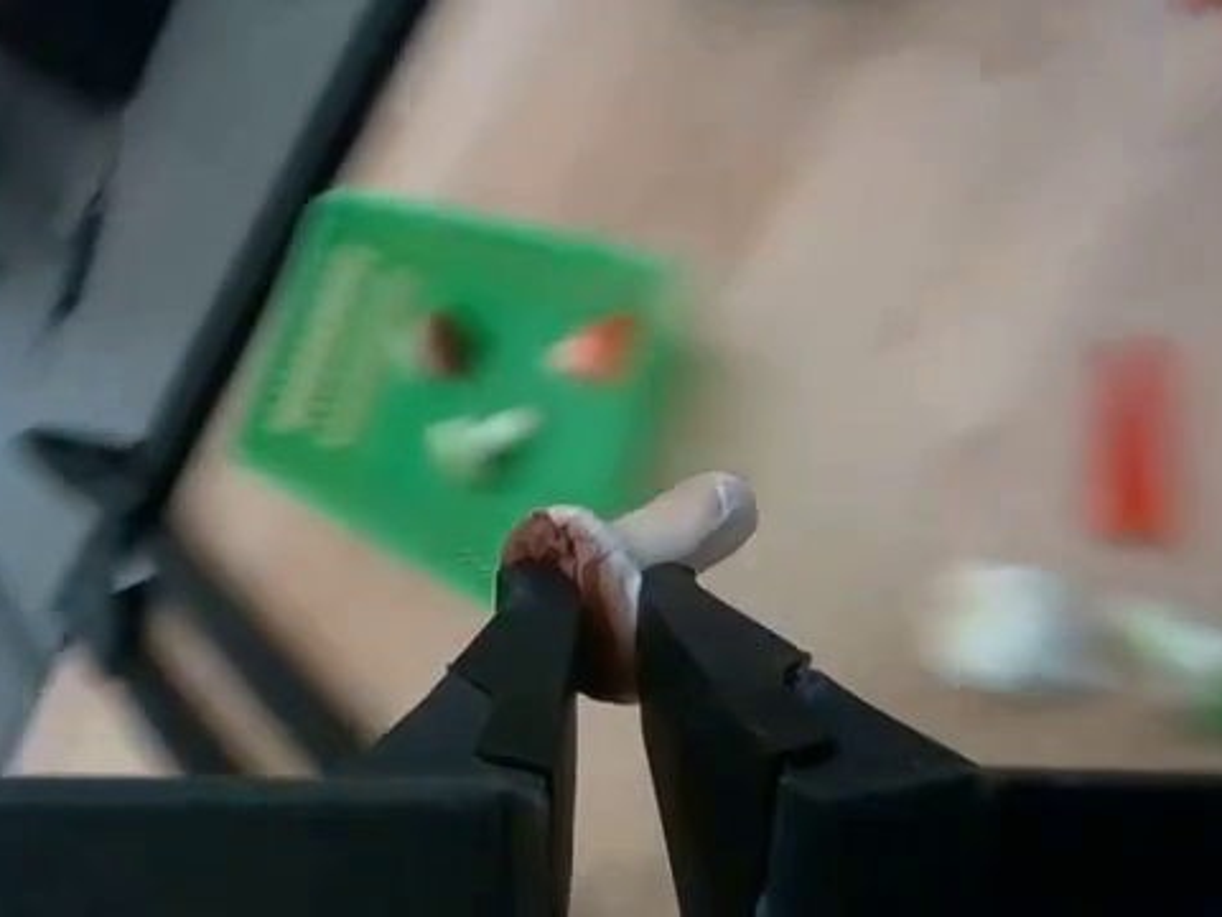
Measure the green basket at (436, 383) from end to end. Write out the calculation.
True span ≈ 11.5 cm
Edge pixels: (408, 562), (505, 222)
Apparent span = √((505 - 408)² + (562 - 222)²) = 354 px
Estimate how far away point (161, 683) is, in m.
0.381
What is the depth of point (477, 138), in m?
0.355
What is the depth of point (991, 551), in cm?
23.2
